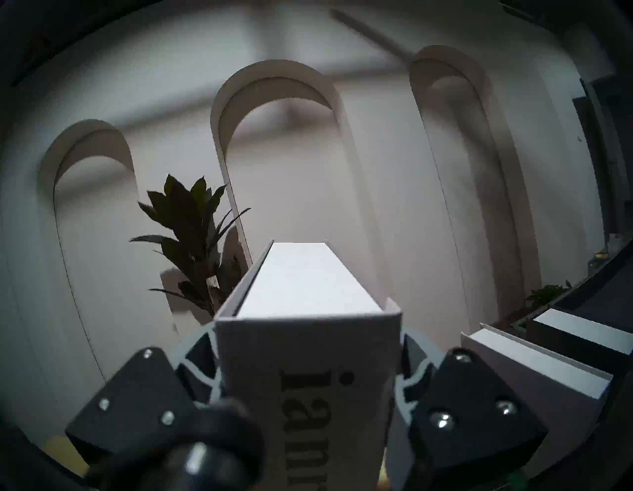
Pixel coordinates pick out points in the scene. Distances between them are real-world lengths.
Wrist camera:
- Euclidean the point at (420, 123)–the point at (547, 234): 4.5 feet
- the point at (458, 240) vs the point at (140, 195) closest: the point at (140, 195)
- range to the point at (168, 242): 3.3 feet
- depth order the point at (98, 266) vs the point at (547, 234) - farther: the point at (547, 234)
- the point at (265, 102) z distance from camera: 5.0 feet
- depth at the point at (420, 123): 4.8 feet
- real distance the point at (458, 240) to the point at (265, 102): 5.5 feet
